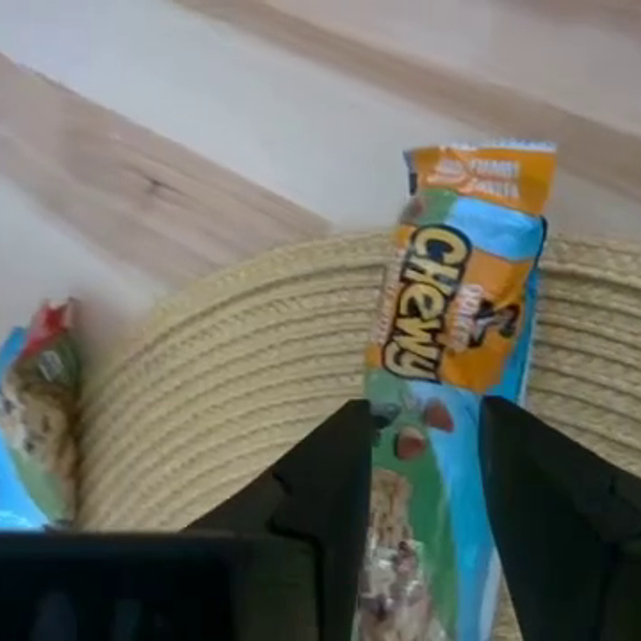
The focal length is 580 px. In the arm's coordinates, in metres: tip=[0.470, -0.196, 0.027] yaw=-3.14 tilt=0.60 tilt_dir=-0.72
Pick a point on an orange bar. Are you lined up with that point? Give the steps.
Orange bar: pixel (447, 339)
Spot straight below the gripper: (430, 427)
Error right in the image ≈ 0.007 m
Error up in the image ≈ 0.016 m
Image right, in the arm's axes = (cos(yaw), sin(yaw)) = (cos(-3.14), sin(-3.14)) = (-1.000, -0.002)
Image up, in the arm's axes = (-sin(yaw), cos(yaw)) = (0.002, -1.000)
Move = error right · image right + error up · image up = 0.007 · (-1.000, -0.002) + 0.016 · (0.002, -1.000) = (-0.007, -0.016) m
Target = tip + move = (0.470, -0.196) + (-0.007, -0.016) = (0.463, -0.212) m
Distance to move = √((-0.007)² + (-0.016)²) = 0.017 m
Lined up (within 0.02 m)? 0.017 < 0.02, so yes
